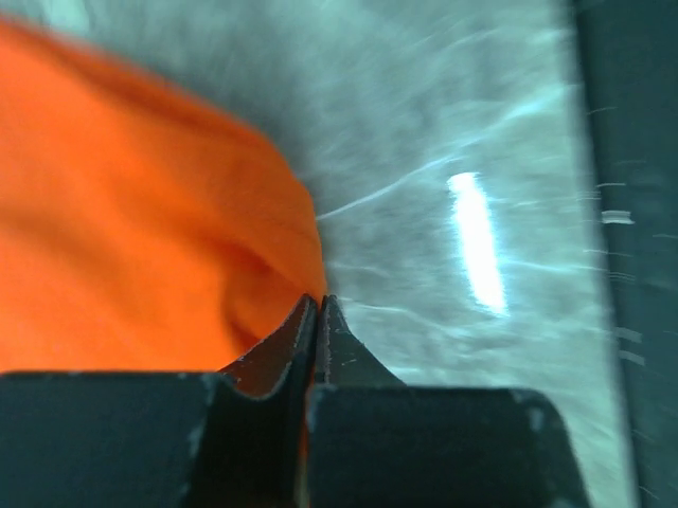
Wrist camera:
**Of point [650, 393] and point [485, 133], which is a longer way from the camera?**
point [650, 393]

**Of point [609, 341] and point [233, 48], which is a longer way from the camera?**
point [609, 341]

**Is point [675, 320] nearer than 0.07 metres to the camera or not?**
no

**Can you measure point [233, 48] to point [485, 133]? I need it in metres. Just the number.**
0.100

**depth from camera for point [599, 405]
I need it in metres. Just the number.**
0.186

